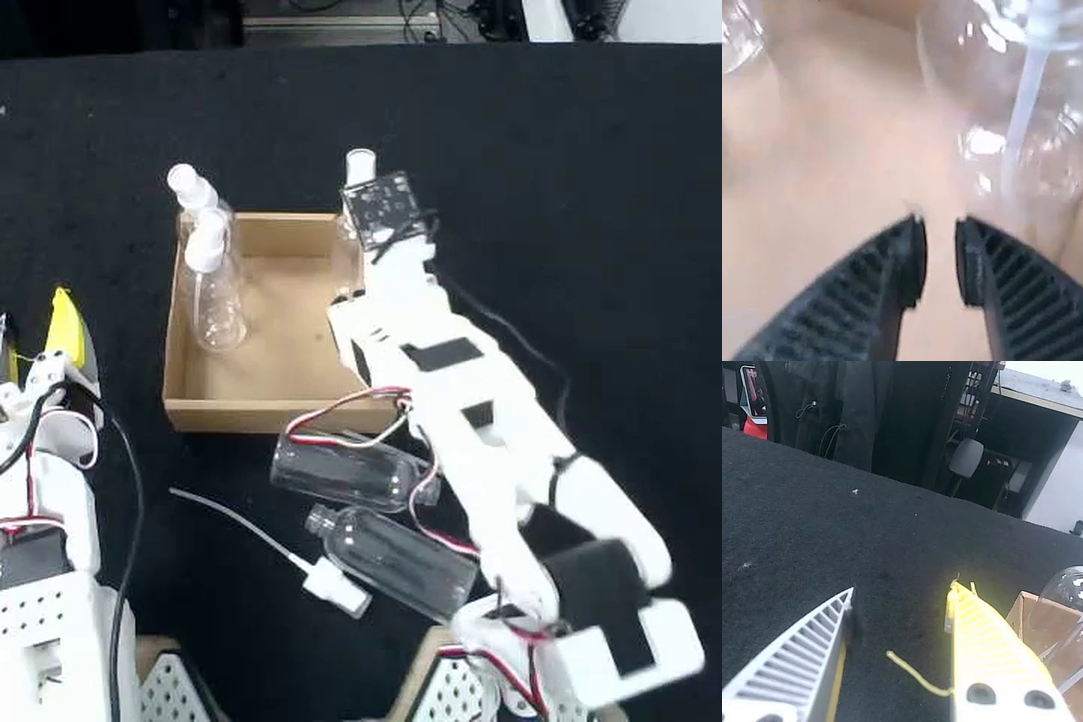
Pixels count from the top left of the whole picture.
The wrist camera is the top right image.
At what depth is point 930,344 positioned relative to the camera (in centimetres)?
16.8

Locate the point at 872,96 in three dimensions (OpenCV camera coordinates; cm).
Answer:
(-0.9, -2.6, 18.8)

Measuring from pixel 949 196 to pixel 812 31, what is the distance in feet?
0.23

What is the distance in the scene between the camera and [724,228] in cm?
18.5

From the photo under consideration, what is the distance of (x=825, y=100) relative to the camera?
7.48 inches

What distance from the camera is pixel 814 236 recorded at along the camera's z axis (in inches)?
7.09

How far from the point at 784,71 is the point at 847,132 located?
29 millimetres

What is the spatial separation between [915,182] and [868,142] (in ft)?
0.06

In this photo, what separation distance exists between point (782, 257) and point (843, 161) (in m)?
0.03

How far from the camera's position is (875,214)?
0.588 ft

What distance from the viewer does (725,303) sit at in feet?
0.59

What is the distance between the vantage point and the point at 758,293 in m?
0.18

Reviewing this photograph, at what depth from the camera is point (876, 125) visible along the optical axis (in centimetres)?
18.6

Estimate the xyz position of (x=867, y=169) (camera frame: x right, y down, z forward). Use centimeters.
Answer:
(-1.0, -0.3, 18.3)

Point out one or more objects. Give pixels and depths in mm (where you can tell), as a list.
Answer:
- cardboard box [770,294]: 178 mm
- clear bottle [1033,83]
